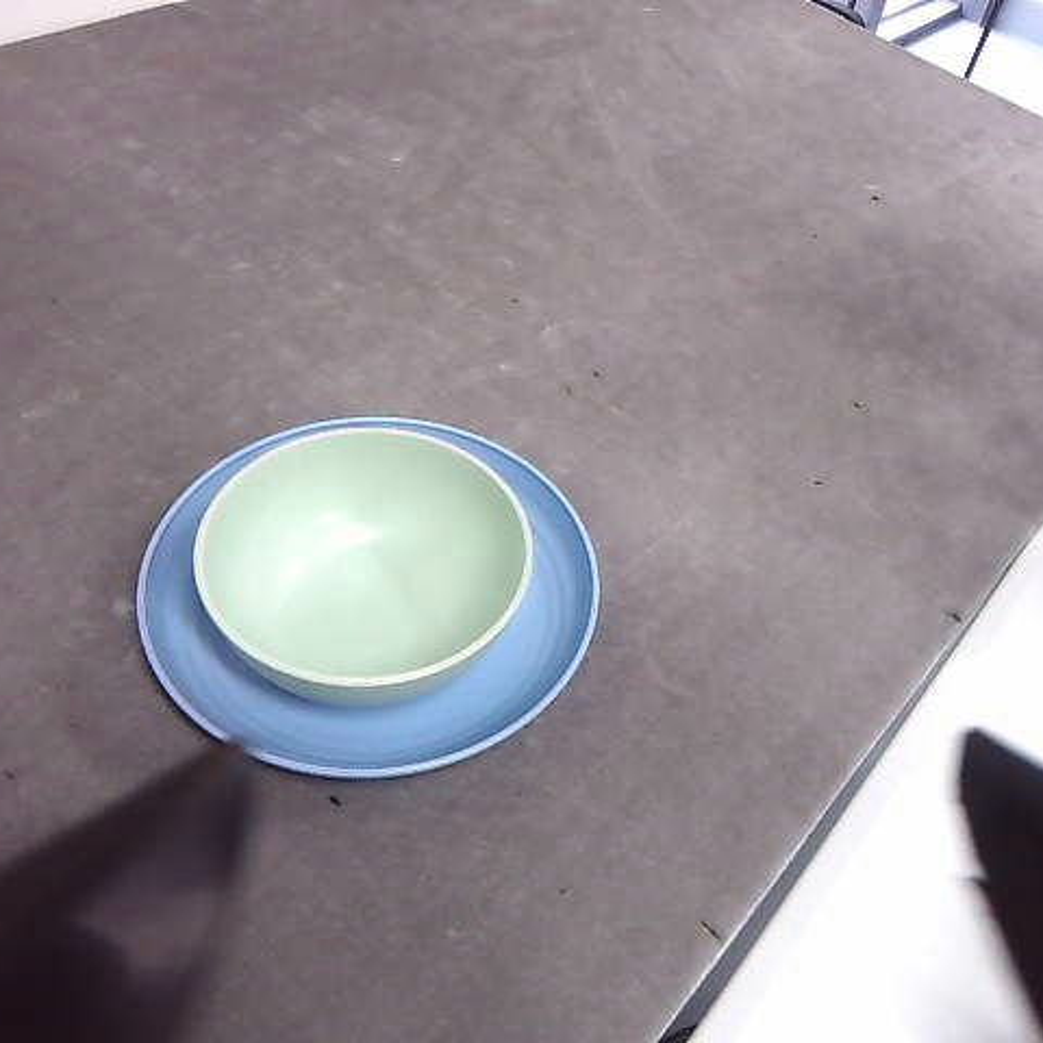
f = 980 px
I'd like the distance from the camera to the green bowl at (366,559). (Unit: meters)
0.476 meters

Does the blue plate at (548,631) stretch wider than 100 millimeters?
yes

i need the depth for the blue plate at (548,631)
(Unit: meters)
0.460 meters

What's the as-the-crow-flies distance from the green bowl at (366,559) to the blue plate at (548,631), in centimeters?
9.6 centimeters

